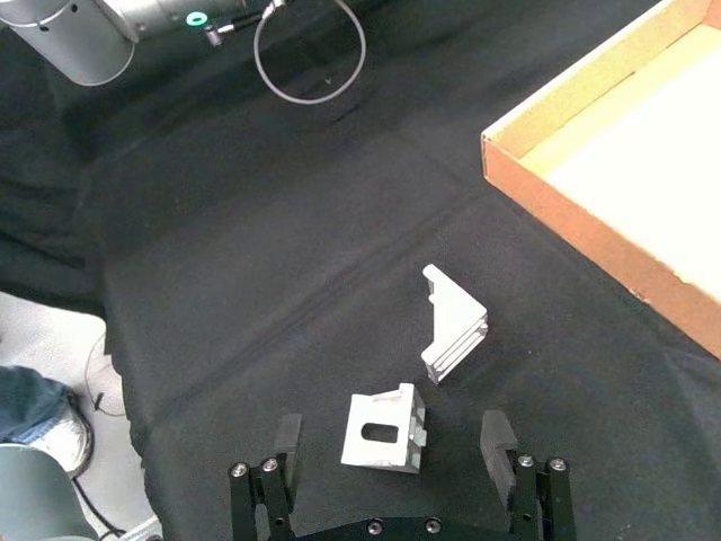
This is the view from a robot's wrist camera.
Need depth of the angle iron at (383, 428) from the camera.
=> Roughly 23 centimeters.
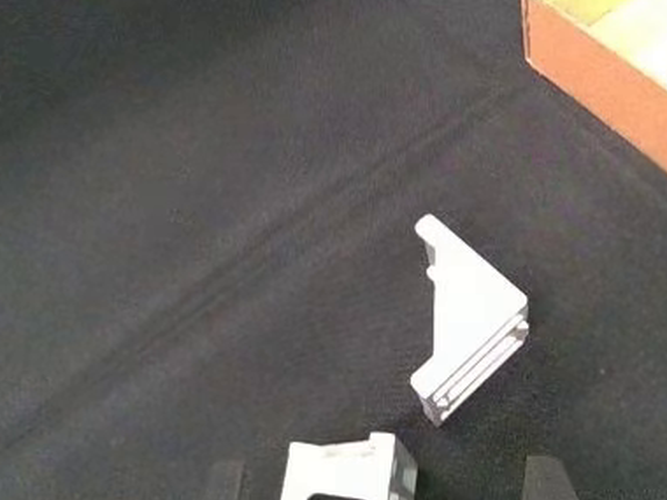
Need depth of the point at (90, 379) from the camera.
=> Roughly 25 centimeters.
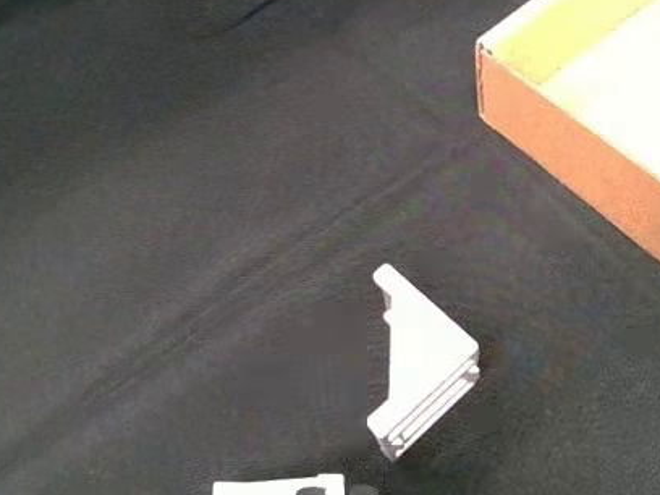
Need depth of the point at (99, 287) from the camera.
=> Roughly 26 centimeters.
